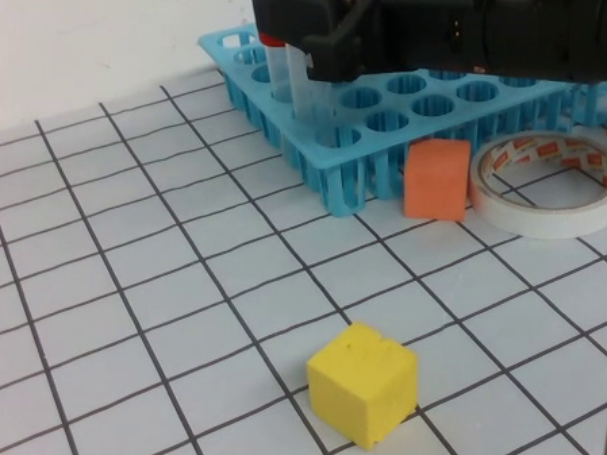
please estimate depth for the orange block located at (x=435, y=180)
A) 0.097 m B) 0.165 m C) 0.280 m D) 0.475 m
D
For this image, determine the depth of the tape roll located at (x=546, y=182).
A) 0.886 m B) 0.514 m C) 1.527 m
B
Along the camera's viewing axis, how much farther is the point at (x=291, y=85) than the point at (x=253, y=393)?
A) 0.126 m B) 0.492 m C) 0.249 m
A
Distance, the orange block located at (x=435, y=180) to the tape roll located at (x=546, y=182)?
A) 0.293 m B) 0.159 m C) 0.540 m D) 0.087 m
D
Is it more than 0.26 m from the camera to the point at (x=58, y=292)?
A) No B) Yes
B
